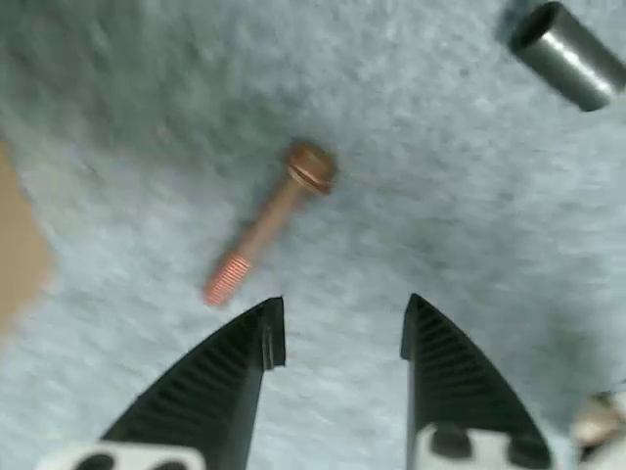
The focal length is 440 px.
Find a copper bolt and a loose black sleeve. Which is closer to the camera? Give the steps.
Copper bolt: pixel (269, 220), depth ≈ 16.7 cm
Loose black sleeve: pixel (567, 54), depth ≈ 13.3 cm
Comparison: 13.3 < 16.7
Closer: loose black sleeve
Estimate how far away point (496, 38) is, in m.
0.14
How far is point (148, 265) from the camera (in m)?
0.17
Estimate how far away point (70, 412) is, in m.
0.20
